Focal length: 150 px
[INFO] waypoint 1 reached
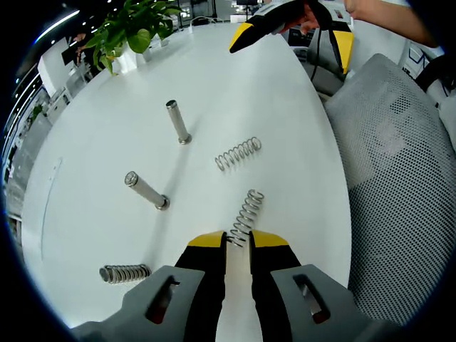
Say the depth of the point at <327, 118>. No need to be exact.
Approximately 0.20 metres
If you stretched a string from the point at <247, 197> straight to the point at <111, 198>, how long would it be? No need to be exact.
Approximately 0.17 metres
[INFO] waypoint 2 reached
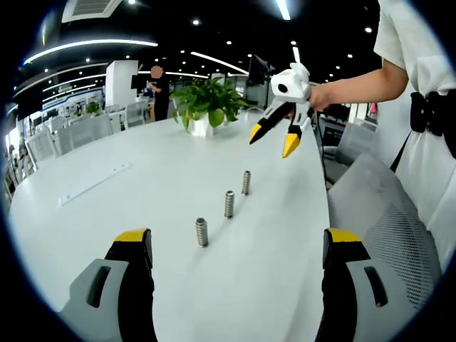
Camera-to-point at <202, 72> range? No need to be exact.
Approximately 5.30 metres
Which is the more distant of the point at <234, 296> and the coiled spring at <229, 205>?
The coiled spring at <229, 205>
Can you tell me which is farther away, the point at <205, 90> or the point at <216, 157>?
The point at <205, 90>
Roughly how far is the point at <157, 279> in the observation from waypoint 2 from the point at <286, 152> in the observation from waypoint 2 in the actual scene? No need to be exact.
Approximately 0.30 metres
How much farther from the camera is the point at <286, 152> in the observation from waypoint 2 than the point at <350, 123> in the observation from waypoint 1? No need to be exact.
0.09 metres
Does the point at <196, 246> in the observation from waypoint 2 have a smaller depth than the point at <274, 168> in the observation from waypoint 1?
No
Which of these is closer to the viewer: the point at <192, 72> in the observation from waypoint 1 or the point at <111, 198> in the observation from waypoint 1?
The point at <111, 198> in the observation from waypoint 1
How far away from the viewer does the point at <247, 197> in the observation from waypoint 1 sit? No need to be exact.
Approximately 0.14 metres
